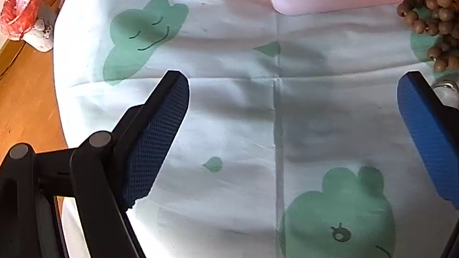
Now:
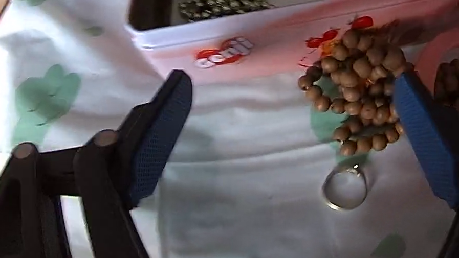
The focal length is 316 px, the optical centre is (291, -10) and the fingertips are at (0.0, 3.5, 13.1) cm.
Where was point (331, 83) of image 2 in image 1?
[426, 10]
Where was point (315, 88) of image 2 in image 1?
[413, 13]
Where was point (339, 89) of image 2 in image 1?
[433, 14]
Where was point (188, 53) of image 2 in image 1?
out of view
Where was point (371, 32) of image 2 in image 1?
out of view
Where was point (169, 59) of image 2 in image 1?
out of view
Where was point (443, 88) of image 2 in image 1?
out of view
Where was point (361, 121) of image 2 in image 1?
[450, 42]
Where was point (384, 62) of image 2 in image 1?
out of view
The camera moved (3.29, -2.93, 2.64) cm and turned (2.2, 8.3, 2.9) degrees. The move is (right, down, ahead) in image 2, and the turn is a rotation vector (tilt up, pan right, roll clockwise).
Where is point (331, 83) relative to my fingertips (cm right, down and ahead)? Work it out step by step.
Same point in image 1: (426, 10)
Lens distortion: small
With the camera's turn undone = (426, 10) rotated by (-2.2, -8.3, -2.9) degrees = (376, 16)
Shift in y = 16 − 83 = -67 px
Pixels from centre = 16 − (-10) = 26 px
Depth = (focal length × move down − pixels from centre × move ahead) / shift = (316 × (-2.93) − 26 × 2.64) / (-67) = (-925.88 − 68.64) / (-67) = -994.52 / (-67) = 14.8 cm
Right of the camera ≈ 2.0 cm
Down from the camera ≈ 4.6 cm
From the fingertips = (right, down, depth) − fingertips = (2.0, 4.6, 14.8) − (0.0, 3.5, 13.1) = (2.0, 1.1, 1.7) cm
Would the fingertips close on that exact spot? maybe
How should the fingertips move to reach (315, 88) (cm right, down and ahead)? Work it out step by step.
Same point in image 1: (413, 13)
Lens distortion: small
With the camera's turn undone = (413, 13) rotated by (-2.2, -8.3, -2.9) degrees = (364, 19)
Shift in y = 19 − 88 = -69 px
Pixels from centre = 19 − (-10) = 29 px
Depth = (focal length × move down − pixels from centre × move ahead) / shift = (316 × (-2.93) − 29 × 2.64) / (-69) = (-925.88 − 76.56) / (-69) = -1002.44 / (-69) = 14.5 cm
Right of the camera ≈ 1.1 cm
Down from the camera ≈ 4.7 cm
From the fingertips = (right, down, depth) − fingertips = (1.1, 4.7, 14.5) − (0.0, 3.5, 13.1) = (1.1, 1.2, 1.4) cm
Would the fingertips close on that exact spot? maybe
